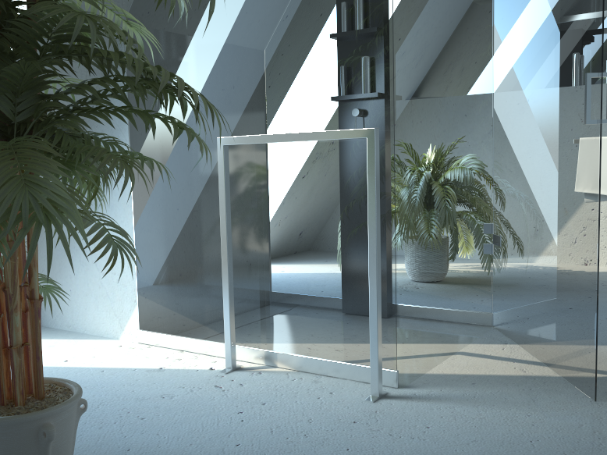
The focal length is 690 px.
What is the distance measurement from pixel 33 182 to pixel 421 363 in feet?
6.11

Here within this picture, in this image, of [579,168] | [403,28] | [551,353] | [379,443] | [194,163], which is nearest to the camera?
[379,443]

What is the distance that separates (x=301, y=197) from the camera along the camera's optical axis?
2.47m

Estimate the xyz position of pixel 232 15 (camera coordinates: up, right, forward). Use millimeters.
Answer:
(781, -264, 2556)

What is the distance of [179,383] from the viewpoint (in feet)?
7.93

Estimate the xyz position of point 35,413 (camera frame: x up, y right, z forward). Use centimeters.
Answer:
(-39, -56, 141)

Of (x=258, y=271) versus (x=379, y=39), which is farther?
(x=258, y=271)

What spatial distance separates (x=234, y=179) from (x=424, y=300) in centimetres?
123

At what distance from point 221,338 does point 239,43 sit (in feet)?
3.72

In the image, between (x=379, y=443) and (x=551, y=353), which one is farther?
(x=551, y=353)

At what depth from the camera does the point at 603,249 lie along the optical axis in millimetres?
4799

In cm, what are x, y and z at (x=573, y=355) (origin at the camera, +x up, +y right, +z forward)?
(-42, 89, 232)

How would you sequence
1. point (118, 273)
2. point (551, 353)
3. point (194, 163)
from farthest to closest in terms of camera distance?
point (118, 273)
point (194, 163)
point (551, 353)

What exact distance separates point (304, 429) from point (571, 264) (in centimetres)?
105

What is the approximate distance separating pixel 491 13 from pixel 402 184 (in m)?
0.85

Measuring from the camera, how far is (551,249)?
2.48 meters

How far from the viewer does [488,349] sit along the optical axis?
2791mm

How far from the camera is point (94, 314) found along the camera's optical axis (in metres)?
3.13

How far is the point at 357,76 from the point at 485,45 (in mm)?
1030

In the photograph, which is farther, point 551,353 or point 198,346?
point 198,346

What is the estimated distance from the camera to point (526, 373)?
247cm

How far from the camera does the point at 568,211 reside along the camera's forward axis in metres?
2.33

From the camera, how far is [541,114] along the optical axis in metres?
2.55
